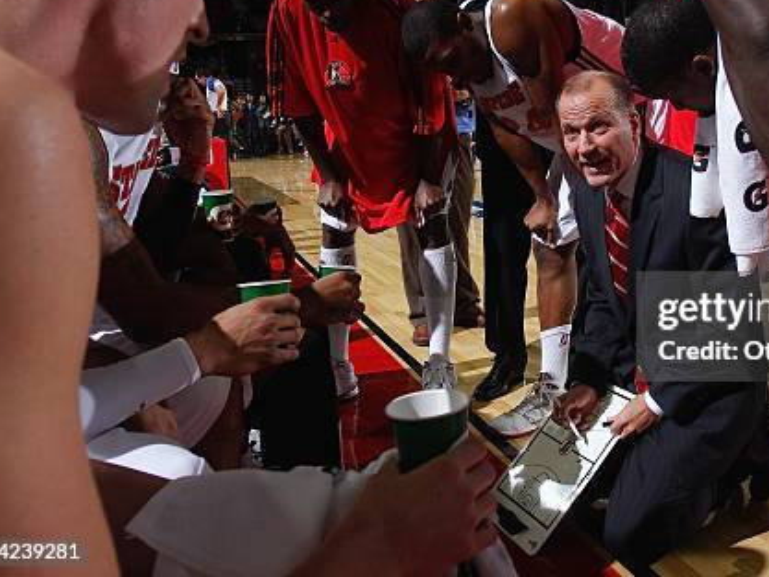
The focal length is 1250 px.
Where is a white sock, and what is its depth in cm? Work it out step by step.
Pixel: (439, 295)
Edge pixels: (439, 247), (441, 354)
Size in the image = sqrt((441 - 439)^2 + (354 - 247)^2) = 107 px
Actual size ≈ 32.6 cm
Depth = focal length * actual size / size in the image = 1250 * 32.6 / 107 = 380.8 cm
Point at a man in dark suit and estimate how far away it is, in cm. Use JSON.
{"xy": [502, 181], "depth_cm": 376.6}
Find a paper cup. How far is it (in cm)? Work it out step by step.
Pixel: (426, 424)
Edge pixels: (399, 448), (465, 395)
Size in the image = sqrt((465 - 399)^2 + (448 - 395)^2) = 85 px
Actual size ≈ 10.7 cm
Depth = focal length * actual size / size in the image = 1250 * 10.7 / 85 = 157.4 cm
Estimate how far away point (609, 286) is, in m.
2.90
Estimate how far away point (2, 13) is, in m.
1.35
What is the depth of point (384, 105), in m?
3.76
